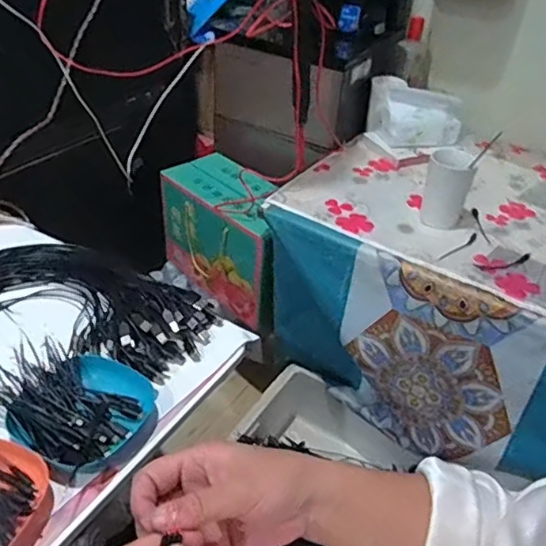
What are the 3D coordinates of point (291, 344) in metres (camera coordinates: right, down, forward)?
(0.038, 0.148, 1.169)

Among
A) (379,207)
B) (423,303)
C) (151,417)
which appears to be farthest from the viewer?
(379,207)

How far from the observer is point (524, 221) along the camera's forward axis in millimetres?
1032

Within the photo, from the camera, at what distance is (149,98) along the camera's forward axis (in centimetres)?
124.6

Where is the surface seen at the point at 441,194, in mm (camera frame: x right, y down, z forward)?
(296, -138, 992)

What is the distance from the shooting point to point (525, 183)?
3.780 feet

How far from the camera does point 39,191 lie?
106.2 centimetres

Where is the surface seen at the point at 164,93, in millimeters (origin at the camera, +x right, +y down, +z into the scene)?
(-241, -396, 1253)

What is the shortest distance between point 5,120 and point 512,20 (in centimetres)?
100.6

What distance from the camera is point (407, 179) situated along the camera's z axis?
3.692 ft

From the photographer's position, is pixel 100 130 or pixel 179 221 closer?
pixel 100 130

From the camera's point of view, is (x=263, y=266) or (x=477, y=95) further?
(x=477, y=95)

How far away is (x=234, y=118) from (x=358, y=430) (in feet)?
2.49

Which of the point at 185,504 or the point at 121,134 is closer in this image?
the point at 185,504

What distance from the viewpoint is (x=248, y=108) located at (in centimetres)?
130.4

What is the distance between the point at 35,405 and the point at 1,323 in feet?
0.62

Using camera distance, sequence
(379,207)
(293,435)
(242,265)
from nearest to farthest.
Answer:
(379,207), (242,265), (293,435)

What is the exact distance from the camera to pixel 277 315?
44.86 inches

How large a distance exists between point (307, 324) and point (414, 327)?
0.24m

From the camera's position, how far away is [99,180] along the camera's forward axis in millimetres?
1149

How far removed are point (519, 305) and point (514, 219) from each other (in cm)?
26.3

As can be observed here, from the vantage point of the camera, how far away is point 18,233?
918mm

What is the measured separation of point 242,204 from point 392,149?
1.183 feet
